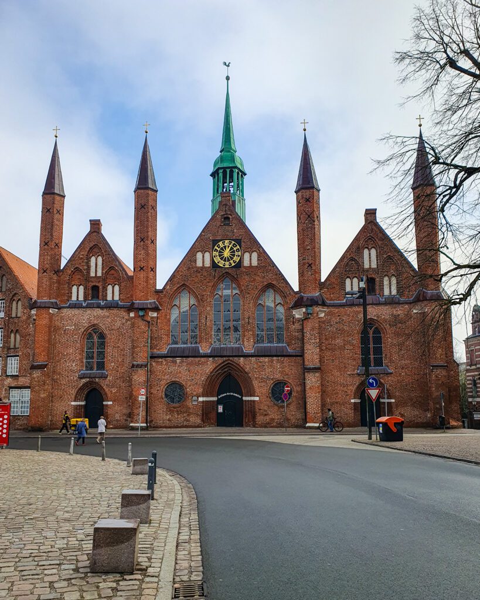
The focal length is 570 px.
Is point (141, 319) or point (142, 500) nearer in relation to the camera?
point (142, 500)

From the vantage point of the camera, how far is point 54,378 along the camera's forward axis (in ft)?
119

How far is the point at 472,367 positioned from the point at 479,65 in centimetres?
5746

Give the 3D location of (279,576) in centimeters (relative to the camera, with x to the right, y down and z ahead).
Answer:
(42, 294, 600)

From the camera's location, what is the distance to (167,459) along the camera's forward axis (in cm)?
1869

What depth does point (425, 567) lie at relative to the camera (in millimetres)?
6184

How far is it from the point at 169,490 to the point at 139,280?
25255 millimetres

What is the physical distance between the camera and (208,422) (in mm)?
35594

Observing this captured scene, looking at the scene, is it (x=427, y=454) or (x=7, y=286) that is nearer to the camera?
(x=427, y=454)

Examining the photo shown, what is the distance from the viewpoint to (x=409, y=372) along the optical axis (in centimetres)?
3428

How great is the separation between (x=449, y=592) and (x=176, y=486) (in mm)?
8108

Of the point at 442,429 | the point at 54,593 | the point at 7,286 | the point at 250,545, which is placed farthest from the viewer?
the point at 7,286

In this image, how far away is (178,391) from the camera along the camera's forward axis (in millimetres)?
35688

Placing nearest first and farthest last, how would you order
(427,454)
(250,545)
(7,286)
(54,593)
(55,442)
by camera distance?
1. (54,593)
2. (250,545)
3. (427,454)
4. (55,442)
5. (7,286)

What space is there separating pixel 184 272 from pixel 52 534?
30.0m

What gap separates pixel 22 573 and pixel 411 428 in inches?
1201

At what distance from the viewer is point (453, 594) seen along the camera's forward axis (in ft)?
17.7

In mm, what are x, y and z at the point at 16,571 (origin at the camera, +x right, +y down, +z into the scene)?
(-2396, 2915, 6074)

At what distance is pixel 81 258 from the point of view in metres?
37.6

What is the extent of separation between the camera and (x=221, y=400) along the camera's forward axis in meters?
36.1

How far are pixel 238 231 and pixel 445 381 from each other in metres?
15.9

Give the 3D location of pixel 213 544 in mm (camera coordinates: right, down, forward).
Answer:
(-352, 3263, 7547)

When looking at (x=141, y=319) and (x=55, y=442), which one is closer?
(x=55, y=442)
